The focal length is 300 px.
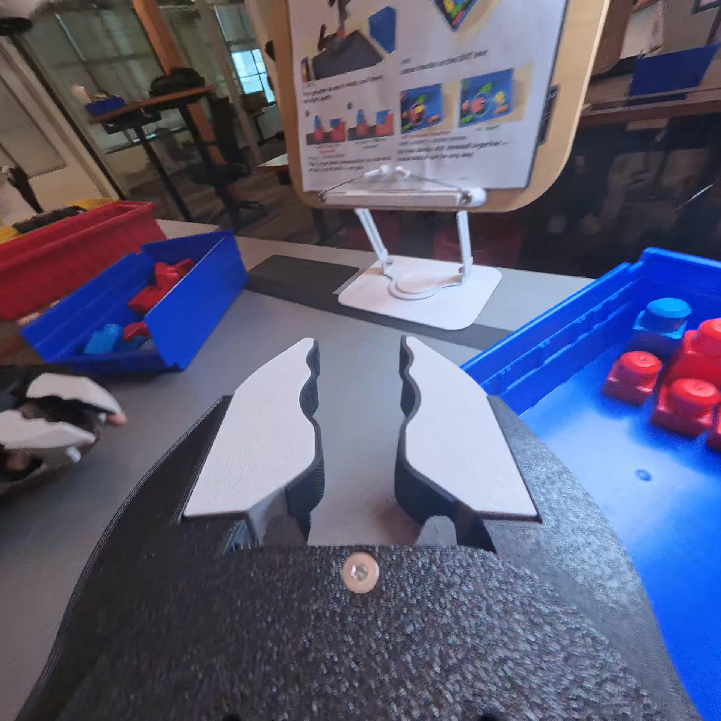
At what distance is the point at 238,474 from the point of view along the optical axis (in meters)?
0.070

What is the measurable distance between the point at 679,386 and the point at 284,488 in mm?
321

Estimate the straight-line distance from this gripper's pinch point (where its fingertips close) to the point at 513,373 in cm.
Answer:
16.8

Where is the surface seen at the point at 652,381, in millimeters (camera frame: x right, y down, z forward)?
(257, 18, 267)

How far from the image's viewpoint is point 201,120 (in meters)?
3.042

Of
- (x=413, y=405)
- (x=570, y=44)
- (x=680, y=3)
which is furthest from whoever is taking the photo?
(x=680, y=3)

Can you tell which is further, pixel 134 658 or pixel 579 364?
pixel 579 364

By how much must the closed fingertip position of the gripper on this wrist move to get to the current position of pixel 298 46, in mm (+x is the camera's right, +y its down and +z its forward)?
(-72, -354, 205)

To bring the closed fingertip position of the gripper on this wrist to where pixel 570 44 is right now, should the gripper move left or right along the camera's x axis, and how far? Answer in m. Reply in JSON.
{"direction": "right", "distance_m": 0.162}

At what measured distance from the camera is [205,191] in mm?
4713

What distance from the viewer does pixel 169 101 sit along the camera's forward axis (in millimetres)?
2537

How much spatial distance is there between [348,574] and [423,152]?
37.8cm

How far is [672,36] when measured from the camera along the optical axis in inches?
64.19

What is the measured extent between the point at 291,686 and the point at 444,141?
1.265ft

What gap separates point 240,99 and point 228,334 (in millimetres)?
6303

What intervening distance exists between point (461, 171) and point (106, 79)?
7.158 meters

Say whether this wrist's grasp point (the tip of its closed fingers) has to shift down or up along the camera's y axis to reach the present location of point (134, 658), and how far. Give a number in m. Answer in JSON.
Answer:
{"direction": "down", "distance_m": 0.049}

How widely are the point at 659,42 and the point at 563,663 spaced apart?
2.839 m

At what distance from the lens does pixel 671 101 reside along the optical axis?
38.53 inches

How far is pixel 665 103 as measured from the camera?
97.1 cm

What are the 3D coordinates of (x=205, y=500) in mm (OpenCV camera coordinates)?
(-33, 30, 64)

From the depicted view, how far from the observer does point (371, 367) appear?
1.252ft

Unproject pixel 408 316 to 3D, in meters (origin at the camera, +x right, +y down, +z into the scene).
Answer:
(0.070, -0.064, 0.436)

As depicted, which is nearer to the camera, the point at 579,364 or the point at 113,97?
the point at 579,364

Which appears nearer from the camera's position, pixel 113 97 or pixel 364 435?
pixel 364 435

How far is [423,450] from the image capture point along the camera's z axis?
76 mm

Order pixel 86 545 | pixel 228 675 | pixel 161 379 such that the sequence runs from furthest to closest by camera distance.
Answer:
1. pixel 161 379
2. pixel 86 545
3. pixel 228 675
